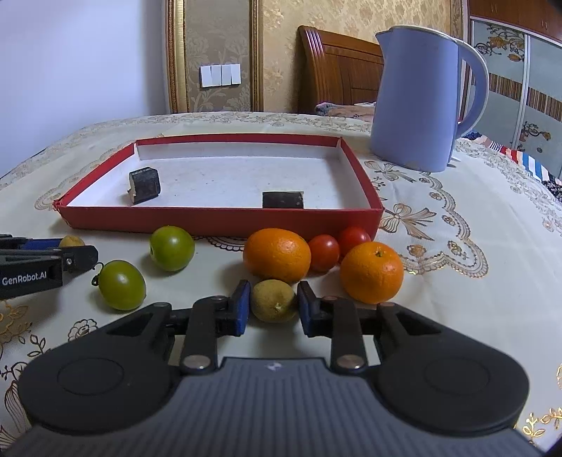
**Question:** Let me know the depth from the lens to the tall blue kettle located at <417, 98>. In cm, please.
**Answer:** 32.0 cm

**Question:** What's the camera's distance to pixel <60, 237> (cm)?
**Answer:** 21.6 cm

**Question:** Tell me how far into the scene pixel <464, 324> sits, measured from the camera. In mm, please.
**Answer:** 139 mm

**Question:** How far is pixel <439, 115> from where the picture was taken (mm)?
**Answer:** 320 mm

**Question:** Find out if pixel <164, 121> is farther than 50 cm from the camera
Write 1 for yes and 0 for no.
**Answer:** 1

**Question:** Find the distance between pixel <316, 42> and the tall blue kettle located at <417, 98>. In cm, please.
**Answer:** 100.8 cm

